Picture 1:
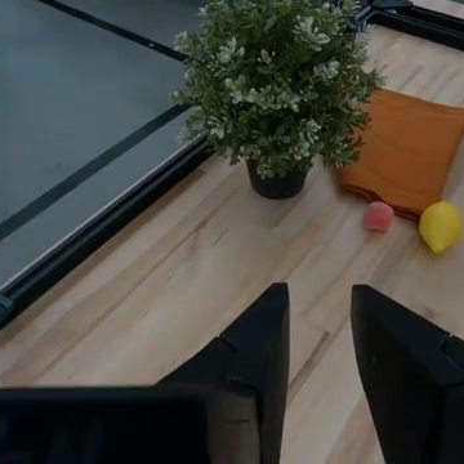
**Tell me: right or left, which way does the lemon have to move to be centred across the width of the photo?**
left

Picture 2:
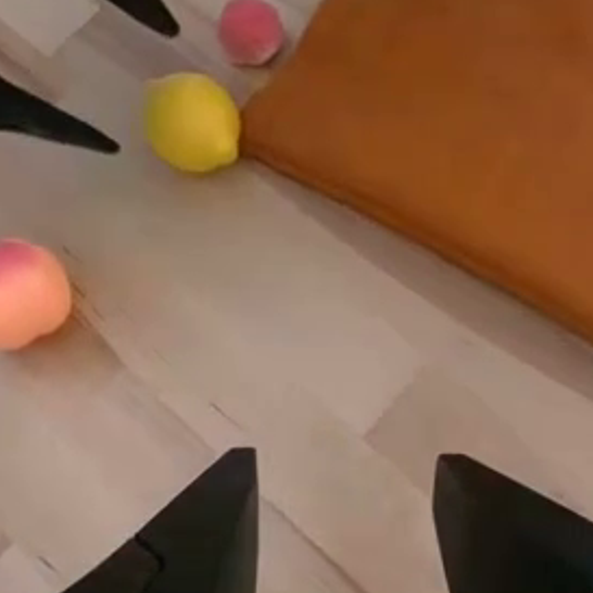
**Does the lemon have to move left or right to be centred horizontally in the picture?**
right

